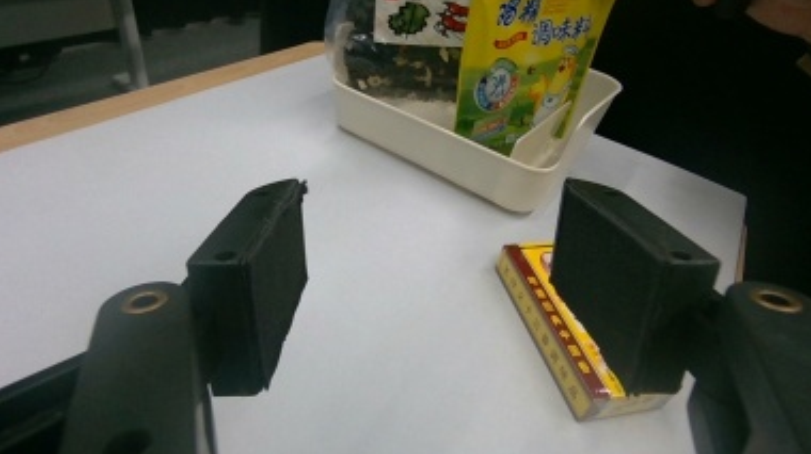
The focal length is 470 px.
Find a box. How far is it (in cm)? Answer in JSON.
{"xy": [587, 382], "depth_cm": 24.6}
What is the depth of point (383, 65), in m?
0.420
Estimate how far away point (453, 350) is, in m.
0.276
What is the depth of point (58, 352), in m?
0.235
